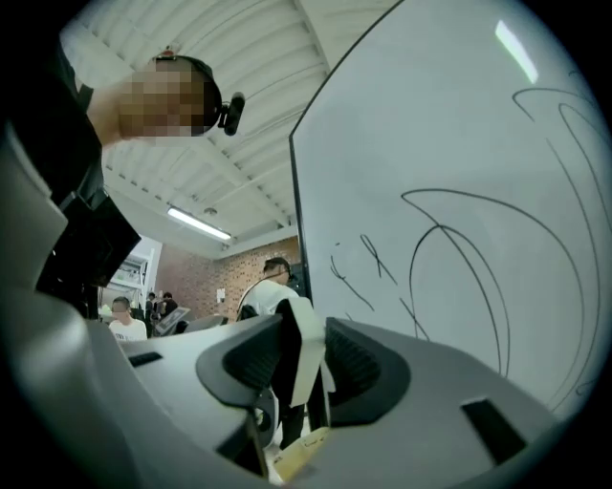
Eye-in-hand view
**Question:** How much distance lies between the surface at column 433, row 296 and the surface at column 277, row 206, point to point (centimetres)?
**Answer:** 280.5

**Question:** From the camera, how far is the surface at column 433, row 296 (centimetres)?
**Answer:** 8.9

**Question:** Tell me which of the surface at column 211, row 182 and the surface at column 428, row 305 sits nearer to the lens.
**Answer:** surface at column 428, row 305

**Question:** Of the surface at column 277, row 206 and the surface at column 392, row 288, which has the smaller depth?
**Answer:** surface at column 392, row 288

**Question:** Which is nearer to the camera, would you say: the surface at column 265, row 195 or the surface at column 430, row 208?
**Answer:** surface at column 430, row 208

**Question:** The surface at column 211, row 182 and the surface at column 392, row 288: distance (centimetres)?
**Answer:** 254.0

